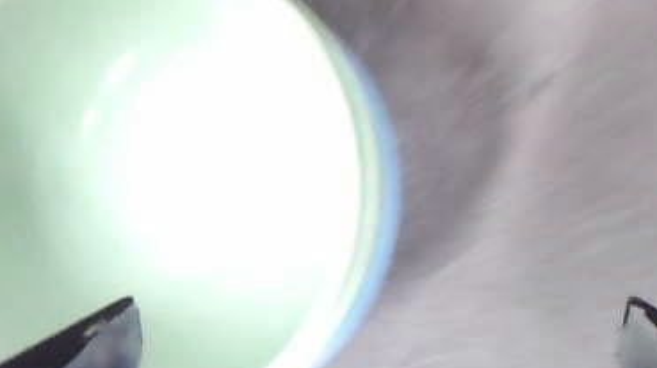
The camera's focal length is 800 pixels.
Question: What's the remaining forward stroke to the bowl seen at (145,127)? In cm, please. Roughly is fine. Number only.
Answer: 16

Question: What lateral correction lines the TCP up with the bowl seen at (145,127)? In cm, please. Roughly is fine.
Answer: left 8

